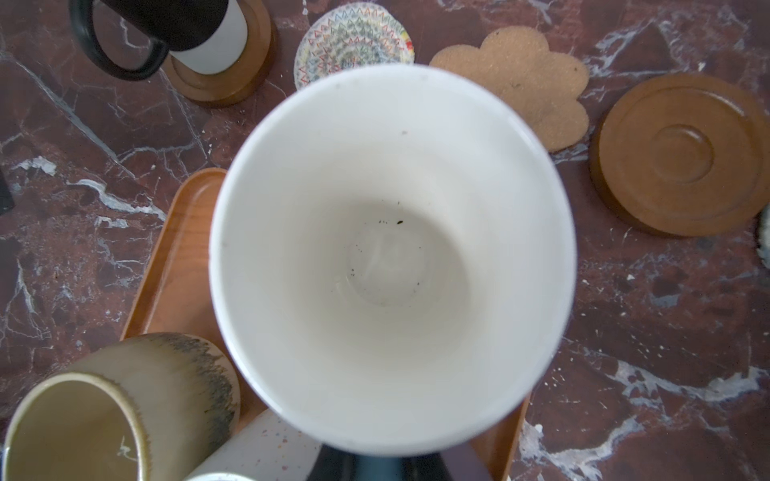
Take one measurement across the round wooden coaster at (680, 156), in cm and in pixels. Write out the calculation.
Actual span ≈ 10.9 cm
Edges: (679, 74), (679, 235)
Apparent span = 235 − 74 = 161 px
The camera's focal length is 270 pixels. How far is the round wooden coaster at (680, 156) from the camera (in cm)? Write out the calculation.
Depth = focal length × actual span ÷ apparent span = 270 × 10.9 ÷ 161 = 18.3 cm
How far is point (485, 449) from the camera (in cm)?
19.0
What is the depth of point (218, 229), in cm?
6.3
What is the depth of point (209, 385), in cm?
17.0
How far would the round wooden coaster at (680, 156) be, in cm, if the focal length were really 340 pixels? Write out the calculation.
Depth = focal length × actual span ÷ apparent span = 340 × 10.9 ÷ 161 = 23.0 cm
